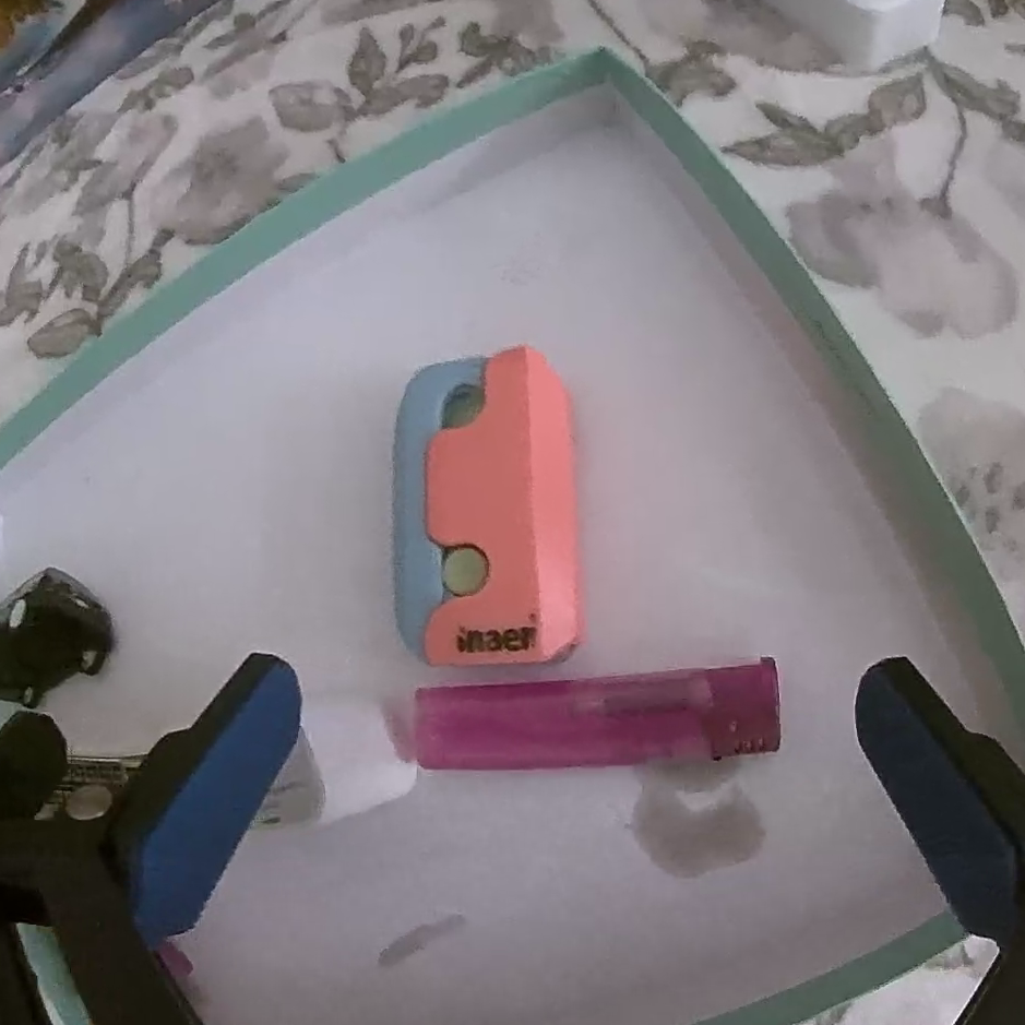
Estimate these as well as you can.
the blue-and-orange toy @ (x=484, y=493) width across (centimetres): 4.1
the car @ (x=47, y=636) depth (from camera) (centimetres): 15.2
